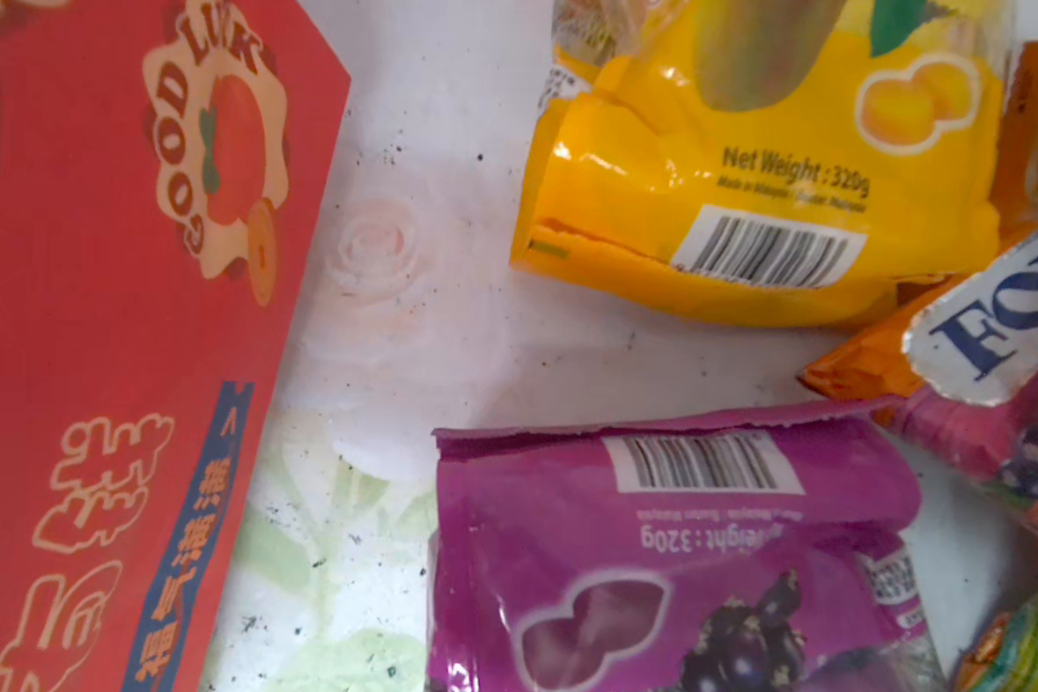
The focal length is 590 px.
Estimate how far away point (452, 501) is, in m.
0.14
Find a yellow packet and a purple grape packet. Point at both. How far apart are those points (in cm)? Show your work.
Yellow packet: pixel (761, 174), depth ≈ 14.4 cm
Purple grape packet: pixel (673, 604), depth ≈ 14.1 cm
Gap in the image plane ≈ 10.0 cm
Depth gap = 14.4 − 14.1 = 0.3 cm
Distance = √(gap in the image plane² + depth gap²) = √(10.0² + 0.3²) = 10.0 cm
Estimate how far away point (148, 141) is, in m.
0.11
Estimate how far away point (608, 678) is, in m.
0.14
